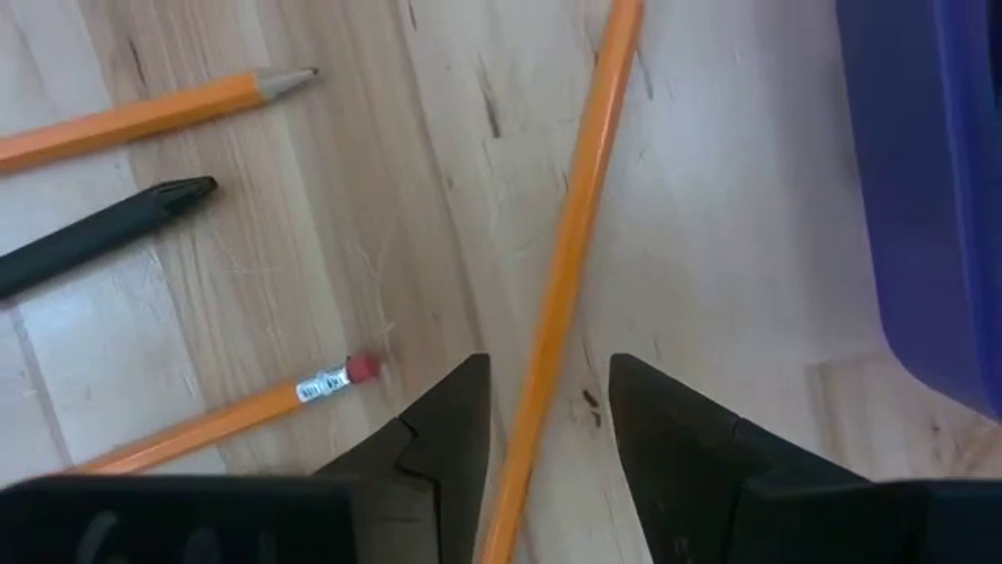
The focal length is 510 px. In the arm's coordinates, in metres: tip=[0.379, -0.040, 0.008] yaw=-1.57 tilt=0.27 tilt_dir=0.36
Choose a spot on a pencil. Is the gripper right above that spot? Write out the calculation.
Pencil: at (567, 298)
Where the gripper would land: (554, 353)
Error right in the picture ~ 0.003 m
Error up in the picture ~ 0.014 m
Picture right, in the arm's axes = (cos(yaw), sin(yaw)) = (cos(-1.57), sin(-1.57)) = (0.001, -1.000)
Picture up, in the arm's axes = (-sin(yaw), cos(yaw)) = (1.000, 0.001)
Move = error right * picture right + error up * picture up = 0.003 * (0.001, -1.000) + 0.014 * (1.000, 0.001) = (0.014, -0.003) m
Target = tip + move = (0.379, -0.040) + (0.014, -0.003) = (0.393, -0.043) m
Distance to move = sqrt(0.014**2 + (-0.003)**2) = 0.014 m
Lined up (within 0.02 m)? 0.014 < 0.02, so yes
